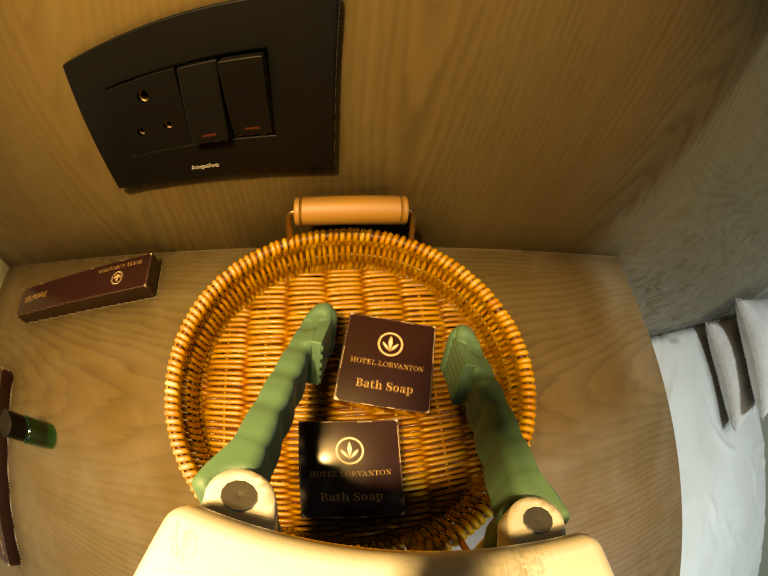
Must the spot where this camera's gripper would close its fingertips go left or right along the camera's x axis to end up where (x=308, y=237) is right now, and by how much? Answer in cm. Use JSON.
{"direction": "left", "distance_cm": 5.2}

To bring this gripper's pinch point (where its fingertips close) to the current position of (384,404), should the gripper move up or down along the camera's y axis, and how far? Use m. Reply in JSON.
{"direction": "down", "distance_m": 0.031}

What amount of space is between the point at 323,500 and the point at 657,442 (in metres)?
0.286

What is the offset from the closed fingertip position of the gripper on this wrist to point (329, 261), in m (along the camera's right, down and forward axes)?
(-0.043, -0.050, 0.037)

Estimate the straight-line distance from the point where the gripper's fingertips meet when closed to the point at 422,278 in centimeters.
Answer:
5.9

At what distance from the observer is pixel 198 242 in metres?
0.209

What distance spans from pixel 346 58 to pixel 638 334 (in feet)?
1.092

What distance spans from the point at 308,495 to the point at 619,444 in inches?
9.23

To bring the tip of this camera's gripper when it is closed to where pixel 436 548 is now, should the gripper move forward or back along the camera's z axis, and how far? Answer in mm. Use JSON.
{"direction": "back", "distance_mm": 72}

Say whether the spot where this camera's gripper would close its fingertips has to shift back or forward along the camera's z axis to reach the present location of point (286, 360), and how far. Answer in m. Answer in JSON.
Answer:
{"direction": "back", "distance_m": 0.056}

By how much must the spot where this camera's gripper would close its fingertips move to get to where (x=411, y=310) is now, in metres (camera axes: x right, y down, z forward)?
(0.015, -0.015, 0.036)

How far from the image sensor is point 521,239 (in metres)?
0.241

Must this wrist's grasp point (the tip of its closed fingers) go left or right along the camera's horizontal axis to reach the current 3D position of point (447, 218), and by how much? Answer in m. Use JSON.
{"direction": "right", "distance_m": 0.043}

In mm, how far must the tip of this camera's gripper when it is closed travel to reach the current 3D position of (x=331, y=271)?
71

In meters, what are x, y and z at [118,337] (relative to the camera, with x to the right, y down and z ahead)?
(-0.208, 0.039, 0.170)

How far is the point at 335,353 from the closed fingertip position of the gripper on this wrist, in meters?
0.037

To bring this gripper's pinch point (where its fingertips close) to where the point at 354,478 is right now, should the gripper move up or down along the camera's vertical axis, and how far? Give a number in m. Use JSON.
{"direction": "down", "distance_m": 0.065}

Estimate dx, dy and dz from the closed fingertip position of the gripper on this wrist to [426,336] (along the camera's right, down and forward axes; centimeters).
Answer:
(2.1, -0.2, 0.2)

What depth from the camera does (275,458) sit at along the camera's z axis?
8.5 cm

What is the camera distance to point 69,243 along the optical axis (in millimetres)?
175
